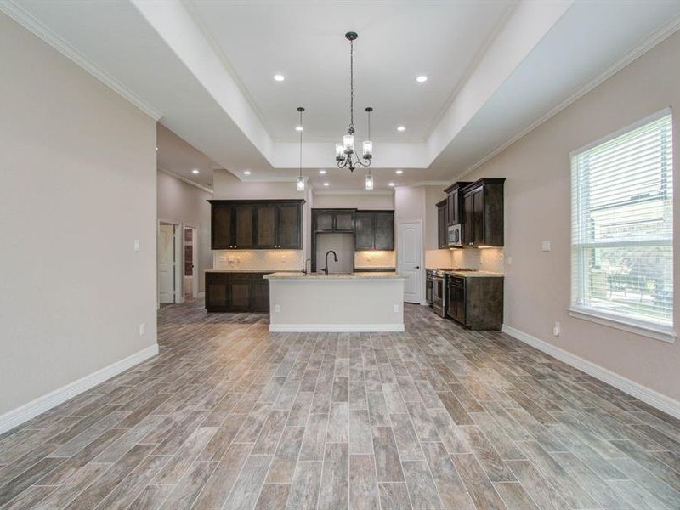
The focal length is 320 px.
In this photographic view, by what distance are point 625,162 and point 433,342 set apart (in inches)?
120

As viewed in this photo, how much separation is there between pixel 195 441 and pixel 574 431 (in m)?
2.69

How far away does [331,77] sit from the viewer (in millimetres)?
4220

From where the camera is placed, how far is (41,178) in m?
2.68

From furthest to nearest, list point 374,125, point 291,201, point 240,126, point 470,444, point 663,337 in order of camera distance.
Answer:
point 291,201 → point 374,125 → point 240,126 → point 663,337 → point 470,444

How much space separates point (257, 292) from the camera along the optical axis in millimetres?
7067

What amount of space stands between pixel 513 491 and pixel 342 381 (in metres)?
1.80

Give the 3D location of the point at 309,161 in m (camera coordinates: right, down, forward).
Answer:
(-0.61, -1.94, 6.59)

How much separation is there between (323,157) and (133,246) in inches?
156

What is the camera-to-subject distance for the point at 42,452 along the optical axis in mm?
2125

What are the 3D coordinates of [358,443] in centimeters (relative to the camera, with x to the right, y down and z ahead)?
(13, 128, 216)

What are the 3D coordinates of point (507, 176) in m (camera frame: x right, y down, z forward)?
(2.76, -1.29, 5.12)

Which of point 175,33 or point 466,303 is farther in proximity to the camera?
point 466,303

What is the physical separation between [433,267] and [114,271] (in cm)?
655

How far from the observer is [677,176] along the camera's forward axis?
96.7 inches

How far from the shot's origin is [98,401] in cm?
286

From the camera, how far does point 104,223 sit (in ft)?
11.0

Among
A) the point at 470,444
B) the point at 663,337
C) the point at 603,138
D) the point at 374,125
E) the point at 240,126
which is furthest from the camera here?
the point at 374,125

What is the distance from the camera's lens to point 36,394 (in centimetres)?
263

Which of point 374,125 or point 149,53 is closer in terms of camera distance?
point 149,53

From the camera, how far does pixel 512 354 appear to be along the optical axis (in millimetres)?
3996

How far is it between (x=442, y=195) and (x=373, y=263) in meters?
2.54

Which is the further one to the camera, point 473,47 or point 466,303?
point 466,303
